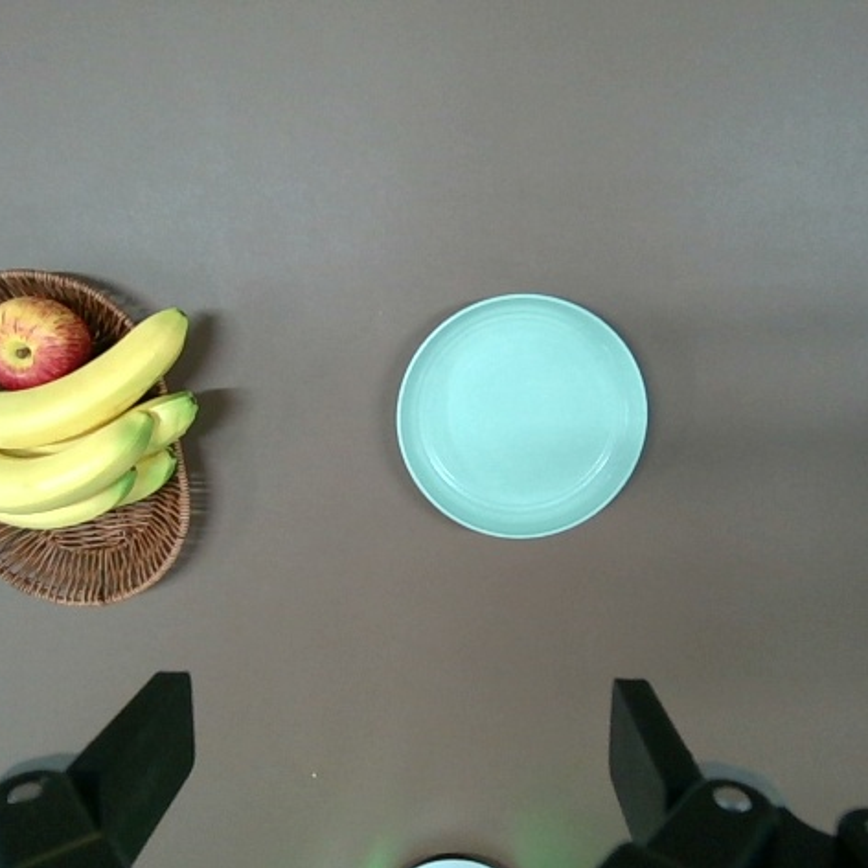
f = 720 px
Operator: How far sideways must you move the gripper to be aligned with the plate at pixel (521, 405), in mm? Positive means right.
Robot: 70
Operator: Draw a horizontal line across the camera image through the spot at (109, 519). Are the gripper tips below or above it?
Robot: below
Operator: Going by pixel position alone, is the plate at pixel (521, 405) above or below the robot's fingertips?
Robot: above
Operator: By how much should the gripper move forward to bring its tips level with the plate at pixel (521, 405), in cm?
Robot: 43.0
